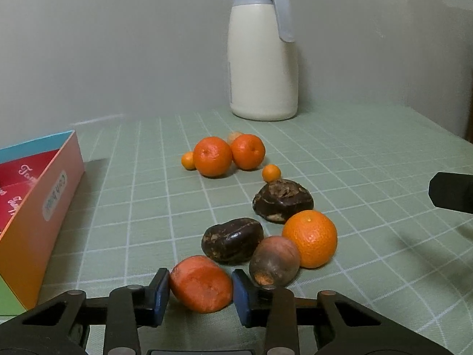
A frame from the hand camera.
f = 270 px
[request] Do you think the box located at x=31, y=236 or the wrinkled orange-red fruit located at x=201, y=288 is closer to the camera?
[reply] the wrinkled orange-red fruit
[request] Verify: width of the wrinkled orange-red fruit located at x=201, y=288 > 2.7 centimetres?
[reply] yes
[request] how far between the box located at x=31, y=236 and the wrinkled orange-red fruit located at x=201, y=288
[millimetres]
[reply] 135 millimetres
